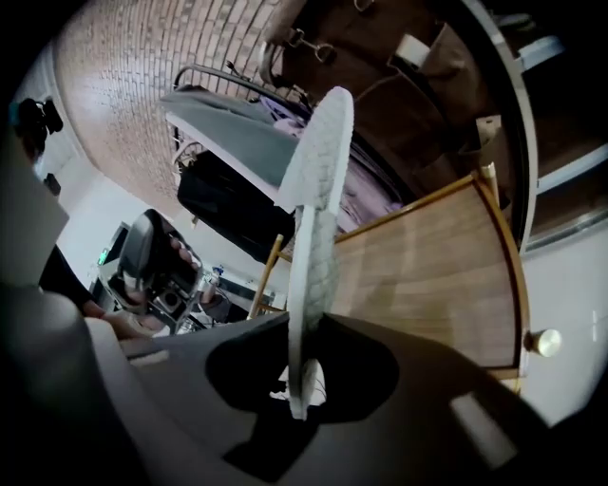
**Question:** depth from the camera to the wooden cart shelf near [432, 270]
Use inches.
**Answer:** 7.0

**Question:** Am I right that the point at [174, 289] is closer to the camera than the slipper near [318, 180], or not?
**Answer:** Nope

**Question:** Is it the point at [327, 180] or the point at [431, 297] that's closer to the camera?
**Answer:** point at [327, 180]

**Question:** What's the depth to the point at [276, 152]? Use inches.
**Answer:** 10.7

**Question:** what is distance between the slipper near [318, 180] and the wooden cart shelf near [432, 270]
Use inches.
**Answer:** 8.7

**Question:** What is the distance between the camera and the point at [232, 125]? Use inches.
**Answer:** 9.3

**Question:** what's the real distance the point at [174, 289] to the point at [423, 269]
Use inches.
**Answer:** 14.8

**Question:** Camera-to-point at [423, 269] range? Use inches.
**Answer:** 7.5

